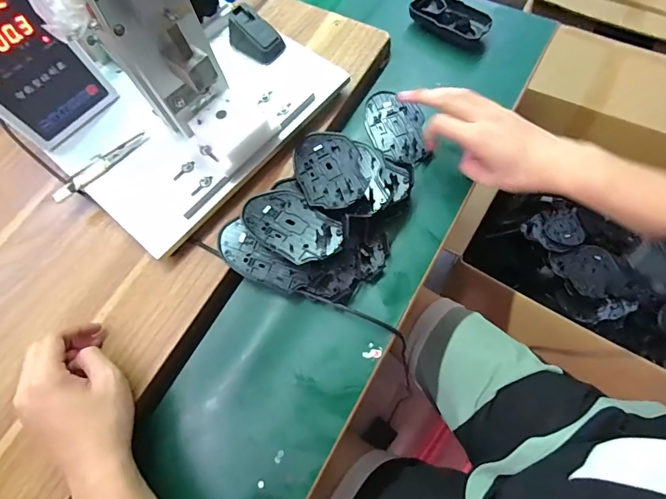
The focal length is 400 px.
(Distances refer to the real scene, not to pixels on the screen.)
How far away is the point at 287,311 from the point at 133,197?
0.680 ft

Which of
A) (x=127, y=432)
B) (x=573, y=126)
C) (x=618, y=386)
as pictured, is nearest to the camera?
(x=127, y=432)

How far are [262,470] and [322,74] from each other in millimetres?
434

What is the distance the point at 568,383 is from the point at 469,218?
37.3cm

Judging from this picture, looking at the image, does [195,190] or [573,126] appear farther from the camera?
[573,126]

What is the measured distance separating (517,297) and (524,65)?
0.414 metres

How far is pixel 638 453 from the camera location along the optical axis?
0.354 m

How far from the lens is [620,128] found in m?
0.864

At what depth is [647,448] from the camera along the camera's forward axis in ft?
1.172

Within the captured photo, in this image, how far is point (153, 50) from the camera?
0.358 metres

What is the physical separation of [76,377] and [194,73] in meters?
0.283

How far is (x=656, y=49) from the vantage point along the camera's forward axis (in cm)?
90.3

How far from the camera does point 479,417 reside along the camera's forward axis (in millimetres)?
525

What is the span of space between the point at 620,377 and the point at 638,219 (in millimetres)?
370

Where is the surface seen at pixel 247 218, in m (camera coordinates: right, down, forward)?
(-0.090, -0.033, 0.428)

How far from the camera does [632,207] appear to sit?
1.149ft

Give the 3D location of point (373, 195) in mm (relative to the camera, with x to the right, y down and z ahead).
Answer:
(45, -59, 438)

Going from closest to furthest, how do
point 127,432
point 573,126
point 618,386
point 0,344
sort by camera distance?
1. point 127,432
2. point 0,344
3. point 618,386
4. point 573,126

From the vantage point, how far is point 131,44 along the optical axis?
342 mm

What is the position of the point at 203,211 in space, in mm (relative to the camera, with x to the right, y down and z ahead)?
(-137, -41, 432)

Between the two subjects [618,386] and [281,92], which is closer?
[281,92]

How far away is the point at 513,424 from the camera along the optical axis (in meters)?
0.495

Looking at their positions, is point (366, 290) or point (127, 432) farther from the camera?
point (366, 290)
